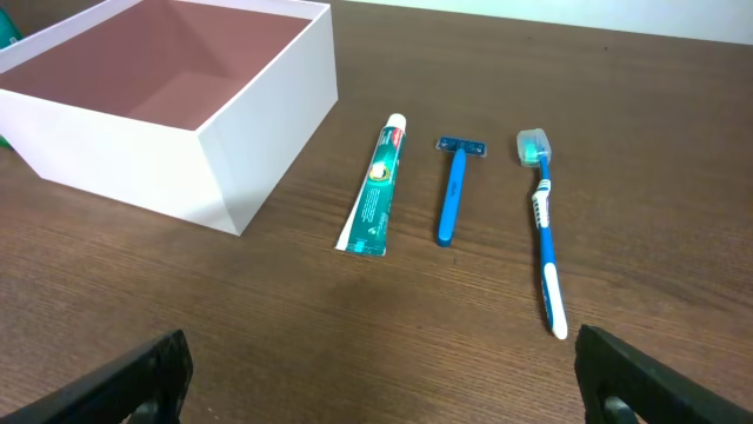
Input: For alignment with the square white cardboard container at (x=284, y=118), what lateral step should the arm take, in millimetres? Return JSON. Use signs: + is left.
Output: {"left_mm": 70}
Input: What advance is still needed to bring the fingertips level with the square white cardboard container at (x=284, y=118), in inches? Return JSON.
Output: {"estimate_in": 8.9}
